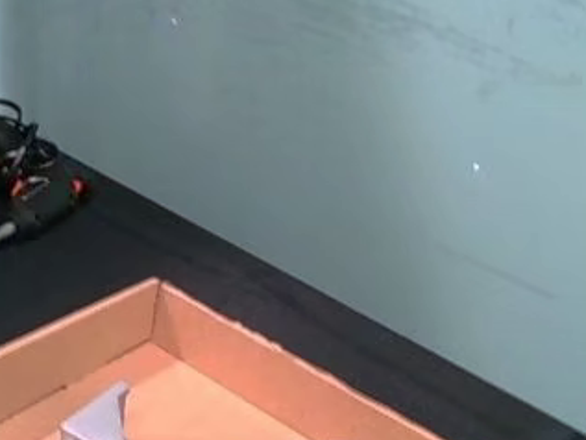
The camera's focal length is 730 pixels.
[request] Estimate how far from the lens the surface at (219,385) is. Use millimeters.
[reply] 388 millimeters
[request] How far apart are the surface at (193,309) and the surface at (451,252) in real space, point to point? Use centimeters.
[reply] 41.3 centimeters
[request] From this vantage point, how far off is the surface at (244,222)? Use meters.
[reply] 0.885 meters
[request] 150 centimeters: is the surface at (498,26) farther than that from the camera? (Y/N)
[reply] N
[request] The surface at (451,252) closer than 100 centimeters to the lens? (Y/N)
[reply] Y
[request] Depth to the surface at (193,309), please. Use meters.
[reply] 0.387 meters
